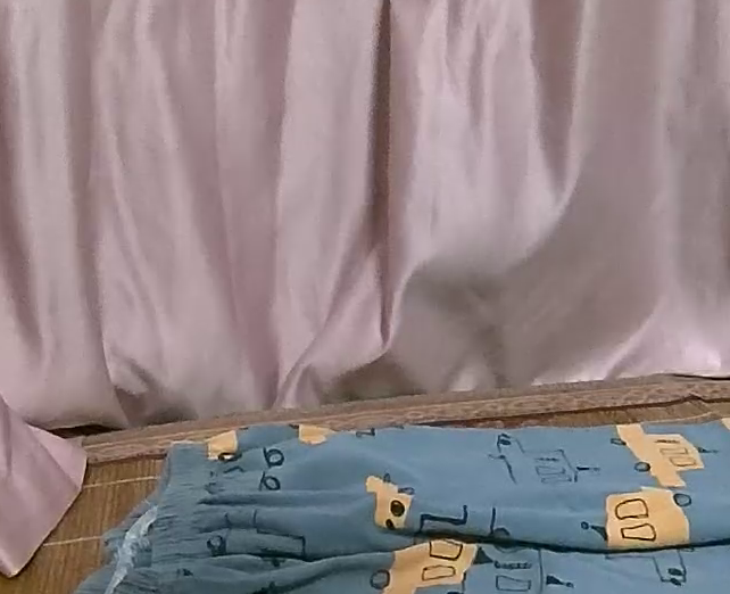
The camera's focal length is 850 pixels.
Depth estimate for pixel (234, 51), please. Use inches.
Around 21.1 inches.
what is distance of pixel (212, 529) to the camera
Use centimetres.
36.9 centimetres or so.
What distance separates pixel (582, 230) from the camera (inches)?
Pixel (582, 230) sits about 21.9 inches away.
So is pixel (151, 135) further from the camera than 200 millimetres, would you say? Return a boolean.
true
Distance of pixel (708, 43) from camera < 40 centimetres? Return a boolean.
false
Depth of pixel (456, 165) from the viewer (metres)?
Approximately 0.523 metres.
